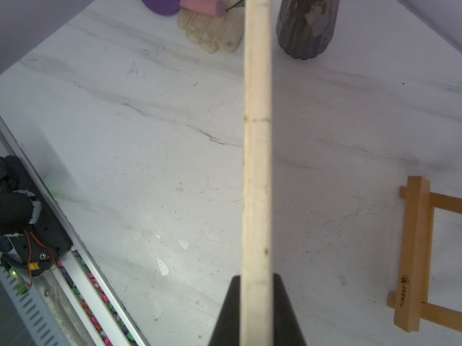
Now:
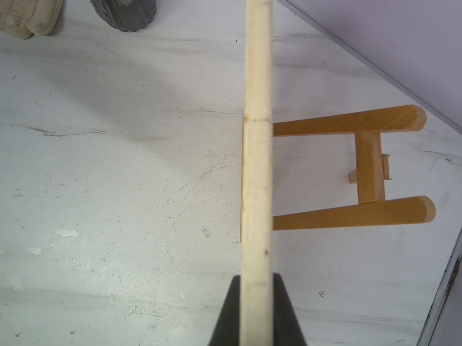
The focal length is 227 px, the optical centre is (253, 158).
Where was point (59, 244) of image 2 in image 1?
[204, 245]
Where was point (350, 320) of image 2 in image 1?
out of view
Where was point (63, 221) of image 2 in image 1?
[211, 224]
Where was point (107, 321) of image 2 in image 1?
hidden
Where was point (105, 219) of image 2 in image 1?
hidden
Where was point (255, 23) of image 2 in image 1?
moved
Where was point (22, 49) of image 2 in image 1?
[206, 61]
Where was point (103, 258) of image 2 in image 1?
[239, 272]
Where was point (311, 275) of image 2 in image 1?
out of view
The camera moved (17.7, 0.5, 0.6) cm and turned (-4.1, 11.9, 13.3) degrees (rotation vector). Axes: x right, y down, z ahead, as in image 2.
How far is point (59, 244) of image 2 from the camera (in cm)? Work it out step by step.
Same point in image 1: (204, 245)
Lens distortion: small, but non-square pixels can throw off triangulation
Depth by eye ≈ 35.3 cm
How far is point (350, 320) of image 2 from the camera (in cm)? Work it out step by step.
Same point in image 1: out of view, so can't triangulate
Depth by eye ≈ 39.7 cm
